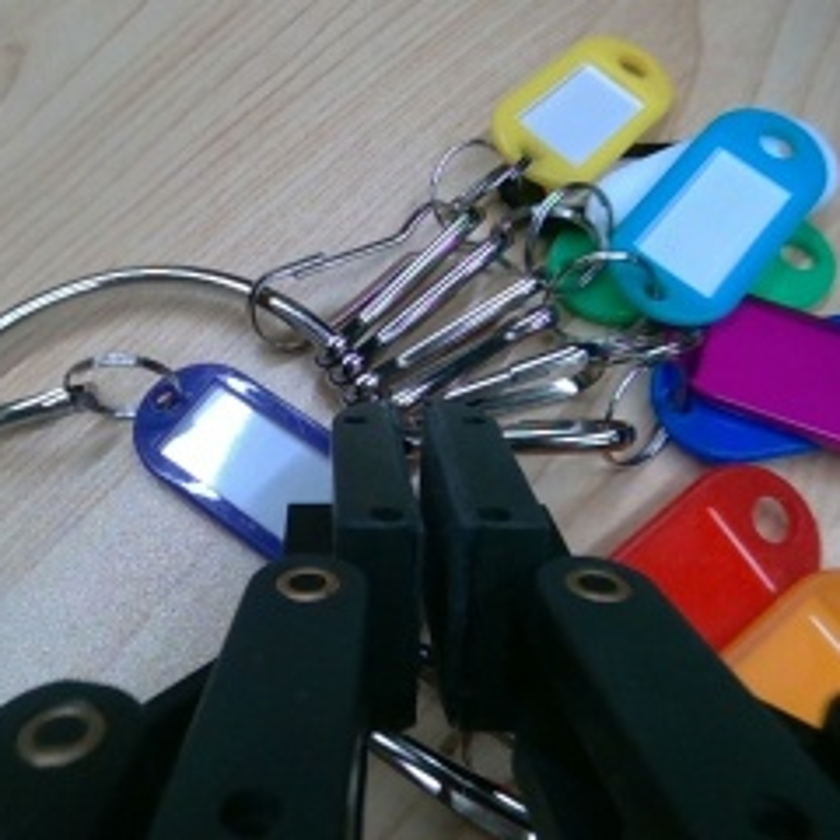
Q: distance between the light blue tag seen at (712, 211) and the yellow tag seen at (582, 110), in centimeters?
3.1cm.
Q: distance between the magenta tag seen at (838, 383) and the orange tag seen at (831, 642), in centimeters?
3.8cm.
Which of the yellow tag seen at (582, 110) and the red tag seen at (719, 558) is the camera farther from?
The yellow tag.
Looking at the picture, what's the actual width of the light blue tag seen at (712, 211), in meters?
0.022m.
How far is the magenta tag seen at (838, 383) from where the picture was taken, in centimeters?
11.2cm.
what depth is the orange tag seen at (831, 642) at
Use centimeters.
9.8cm.
